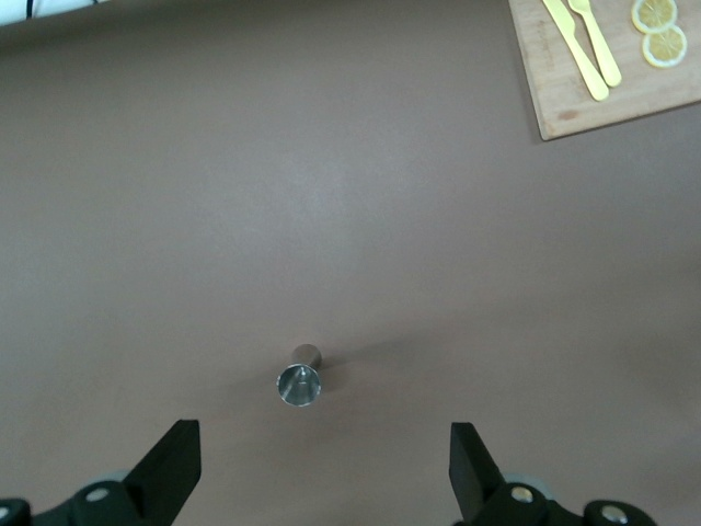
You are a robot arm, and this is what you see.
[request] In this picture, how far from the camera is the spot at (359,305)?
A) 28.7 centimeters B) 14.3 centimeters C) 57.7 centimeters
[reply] C
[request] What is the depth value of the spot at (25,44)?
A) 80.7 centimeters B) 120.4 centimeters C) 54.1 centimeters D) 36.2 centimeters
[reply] C
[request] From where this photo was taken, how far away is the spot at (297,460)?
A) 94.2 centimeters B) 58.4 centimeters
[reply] B
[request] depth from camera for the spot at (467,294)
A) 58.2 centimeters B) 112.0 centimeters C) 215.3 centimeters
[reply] A
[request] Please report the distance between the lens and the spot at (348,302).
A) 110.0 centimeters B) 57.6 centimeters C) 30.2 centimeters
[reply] B
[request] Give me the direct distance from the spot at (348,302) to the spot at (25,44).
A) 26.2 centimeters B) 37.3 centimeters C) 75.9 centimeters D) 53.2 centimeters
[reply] D
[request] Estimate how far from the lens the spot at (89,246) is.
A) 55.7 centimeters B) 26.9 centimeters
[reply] A
